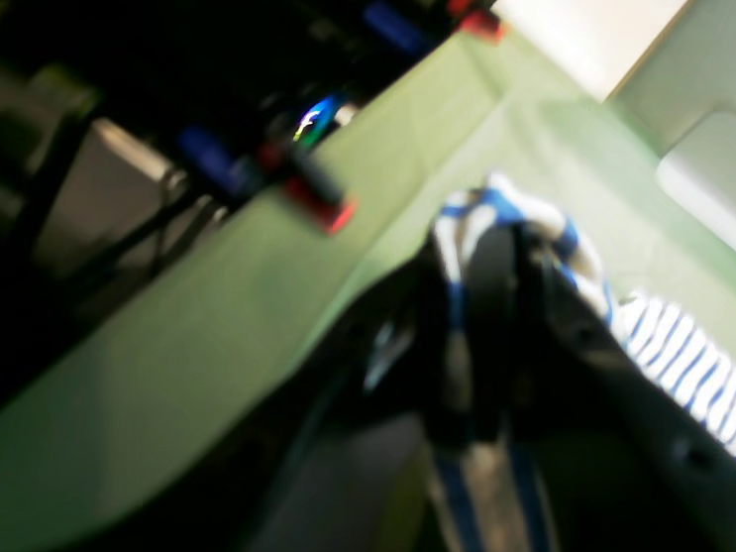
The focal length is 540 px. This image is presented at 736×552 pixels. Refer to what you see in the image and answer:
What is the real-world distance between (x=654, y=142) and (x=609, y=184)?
0.13 meters

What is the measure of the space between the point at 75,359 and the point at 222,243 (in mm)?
118

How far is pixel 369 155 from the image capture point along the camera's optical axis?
0.50 meters

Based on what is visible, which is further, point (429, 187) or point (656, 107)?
point (656, 107)

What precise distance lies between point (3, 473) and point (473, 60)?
0.57m

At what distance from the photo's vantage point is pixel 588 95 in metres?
0.67

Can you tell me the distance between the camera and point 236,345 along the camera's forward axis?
0.38 meters

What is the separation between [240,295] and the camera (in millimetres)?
401

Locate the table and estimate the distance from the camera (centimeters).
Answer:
(222, 336), 38.3 centimeters

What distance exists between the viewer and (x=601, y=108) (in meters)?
0.66

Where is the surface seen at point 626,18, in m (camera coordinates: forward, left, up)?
(0.773, -0.395, 0.398)

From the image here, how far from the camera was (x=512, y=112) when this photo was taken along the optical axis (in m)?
0.60

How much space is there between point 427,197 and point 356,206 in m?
0.07

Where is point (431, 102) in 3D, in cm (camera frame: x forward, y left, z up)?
(56.8, -6.8, 18.3)

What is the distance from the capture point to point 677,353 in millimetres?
478

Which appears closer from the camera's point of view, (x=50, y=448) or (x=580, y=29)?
(x=50, y=448)

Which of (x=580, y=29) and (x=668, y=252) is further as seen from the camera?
(x=580, y=29)

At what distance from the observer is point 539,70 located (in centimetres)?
66.2
